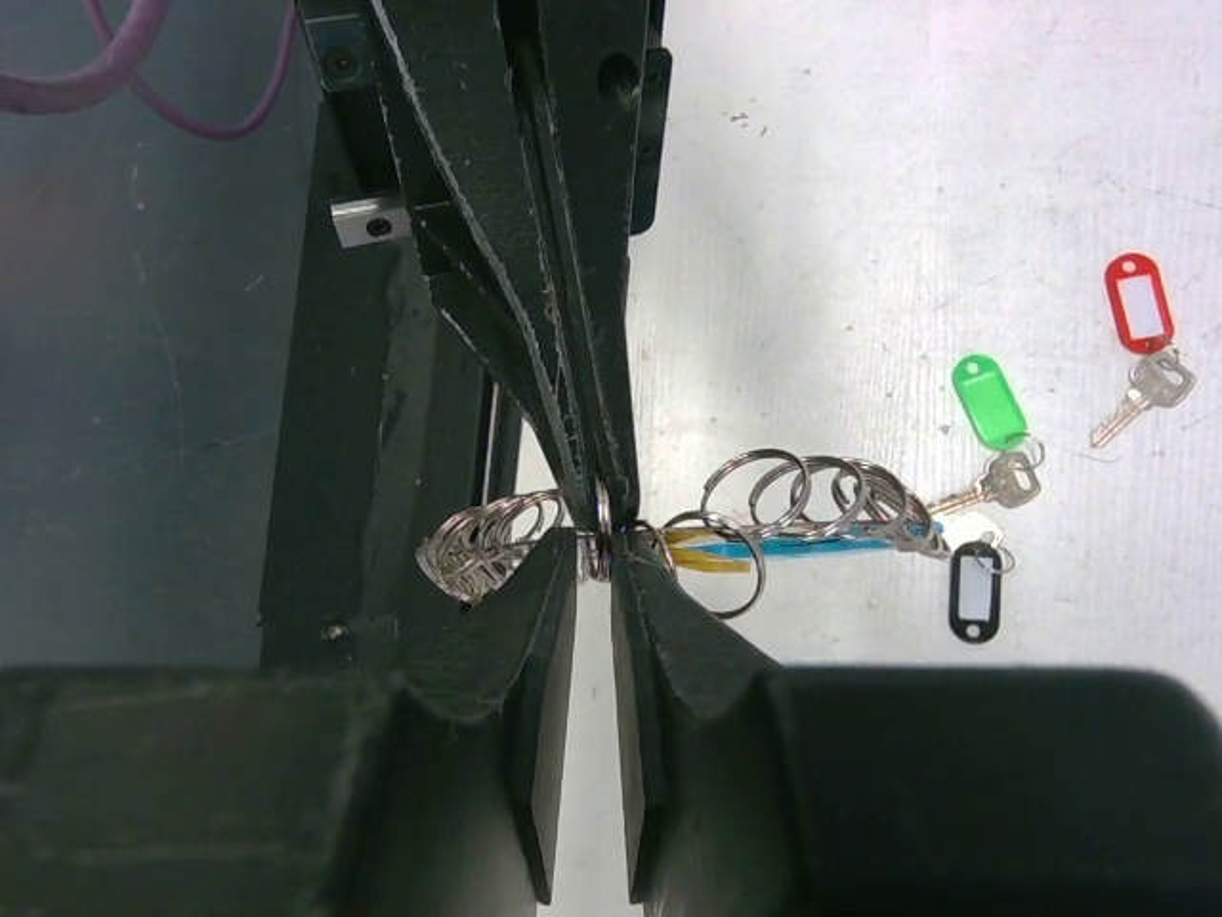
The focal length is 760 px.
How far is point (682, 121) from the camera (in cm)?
42.0
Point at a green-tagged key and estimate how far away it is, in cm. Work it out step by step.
Location: (991, 402)
Opposite edges: (965, 356), (1012, 450)
Size in pixels = sqrt((1012 - 965)^2 + (450 - 356)^2) = 105 px
Real size: about 5.1 cm
Distance from the camera = focal length * real size / size in pixels = 760 * 5.1 / 105 = 36.9 cm
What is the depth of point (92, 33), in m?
0.536
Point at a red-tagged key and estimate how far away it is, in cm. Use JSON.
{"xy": [1140, 306], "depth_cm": 35.2}
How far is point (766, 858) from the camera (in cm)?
4.4
